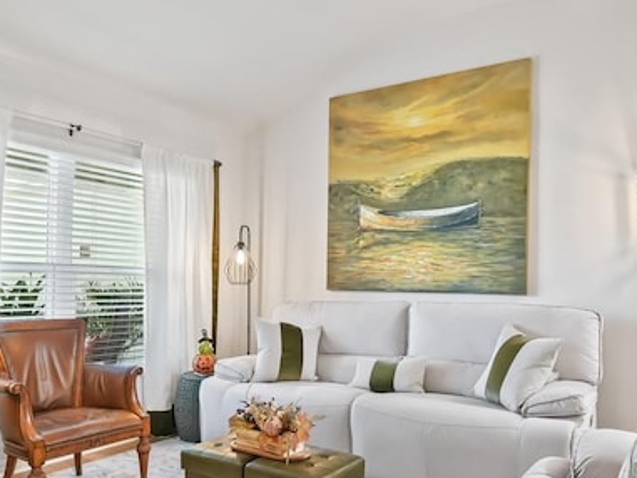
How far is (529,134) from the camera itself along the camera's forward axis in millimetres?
3703

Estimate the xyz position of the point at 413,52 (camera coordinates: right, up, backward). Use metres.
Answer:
(0.71, 1.37, -4.23)

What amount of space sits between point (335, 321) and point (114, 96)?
2245mm

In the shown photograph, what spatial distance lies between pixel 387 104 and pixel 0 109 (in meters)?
2.57

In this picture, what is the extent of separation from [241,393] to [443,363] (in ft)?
4.35

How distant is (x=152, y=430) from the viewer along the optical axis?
4.05m

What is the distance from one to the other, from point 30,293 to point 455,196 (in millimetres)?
2881

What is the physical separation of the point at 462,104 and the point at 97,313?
2.95m

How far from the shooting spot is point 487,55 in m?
3.91

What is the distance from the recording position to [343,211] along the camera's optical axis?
4.44 metres

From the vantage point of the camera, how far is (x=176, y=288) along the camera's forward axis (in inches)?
169

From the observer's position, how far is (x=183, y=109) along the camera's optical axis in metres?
4.56

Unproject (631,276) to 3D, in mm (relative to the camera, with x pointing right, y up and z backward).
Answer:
(1892, -232, -3339)

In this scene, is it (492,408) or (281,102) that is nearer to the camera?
(492,408)

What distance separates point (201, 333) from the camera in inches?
176

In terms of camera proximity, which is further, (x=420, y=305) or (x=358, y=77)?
(x=358, y=77)

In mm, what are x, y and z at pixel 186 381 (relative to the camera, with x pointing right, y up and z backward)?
(-958, -1043, -3999)

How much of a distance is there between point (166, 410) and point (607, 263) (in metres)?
3.22

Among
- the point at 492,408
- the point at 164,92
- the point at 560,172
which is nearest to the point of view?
the point at 492,408

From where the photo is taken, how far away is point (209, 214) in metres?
4.64

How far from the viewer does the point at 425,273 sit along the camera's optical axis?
401cm

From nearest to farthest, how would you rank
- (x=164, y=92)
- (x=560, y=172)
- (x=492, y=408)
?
1. (x=492, y=408)
2. (x=560, y=172)
3. (x=164, y=92)
